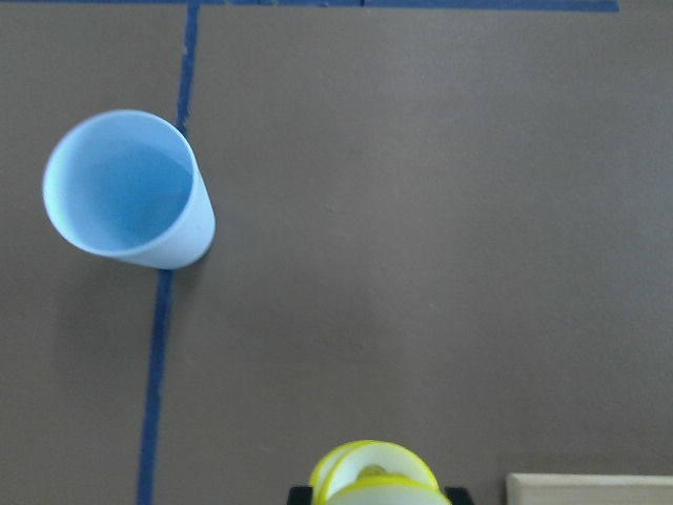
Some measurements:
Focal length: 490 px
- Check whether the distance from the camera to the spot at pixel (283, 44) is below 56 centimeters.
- yes
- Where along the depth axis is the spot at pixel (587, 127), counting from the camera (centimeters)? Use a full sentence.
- Relative to the camera, the spot at pixel (587, 127) sits at a depth of 34.3 centimeters.
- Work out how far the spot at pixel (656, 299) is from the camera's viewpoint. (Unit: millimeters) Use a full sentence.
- Relative to the camera, the spot at pixel (656, 299) sits at a depth of 315 millimeters.
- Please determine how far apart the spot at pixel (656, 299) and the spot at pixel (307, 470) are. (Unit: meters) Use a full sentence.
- A straight line from the spot at pixel (656, 299) to the spot at pixel (307, 470) would be 0.247 meters long.
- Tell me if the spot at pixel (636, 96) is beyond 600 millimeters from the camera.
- no
